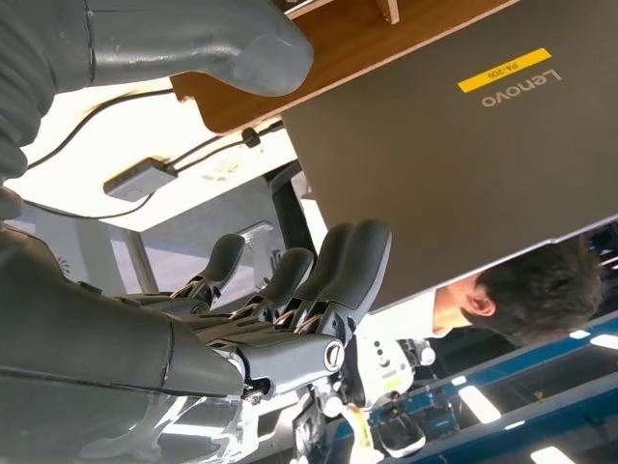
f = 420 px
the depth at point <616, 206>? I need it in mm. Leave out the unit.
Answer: 254
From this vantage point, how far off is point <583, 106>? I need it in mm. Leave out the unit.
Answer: 292
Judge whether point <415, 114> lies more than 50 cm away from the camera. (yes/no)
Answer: no
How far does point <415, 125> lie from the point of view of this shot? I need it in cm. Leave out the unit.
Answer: 32
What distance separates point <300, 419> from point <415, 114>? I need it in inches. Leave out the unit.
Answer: 197
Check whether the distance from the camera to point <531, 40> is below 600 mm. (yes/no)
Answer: yes
